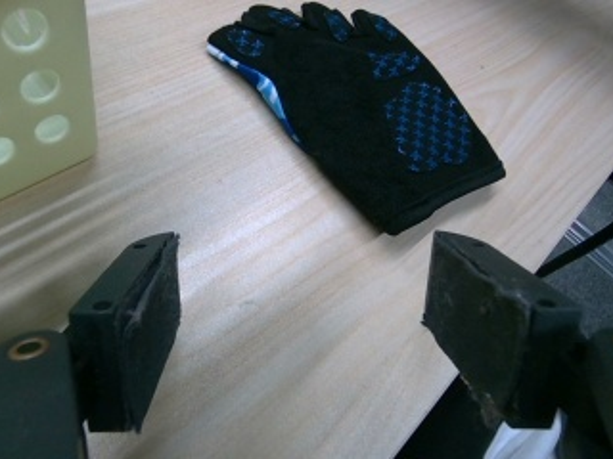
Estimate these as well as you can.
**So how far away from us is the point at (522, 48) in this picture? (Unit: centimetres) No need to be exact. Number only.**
25

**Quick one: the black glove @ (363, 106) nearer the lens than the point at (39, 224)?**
No.

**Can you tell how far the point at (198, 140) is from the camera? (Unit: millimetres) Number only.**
148

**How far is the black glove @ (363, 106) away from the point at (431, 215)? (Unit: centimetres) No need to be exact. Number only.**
5

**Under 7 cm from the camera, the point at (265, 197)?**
No.

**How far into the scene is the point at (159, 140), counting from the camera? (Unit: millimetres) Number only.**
143

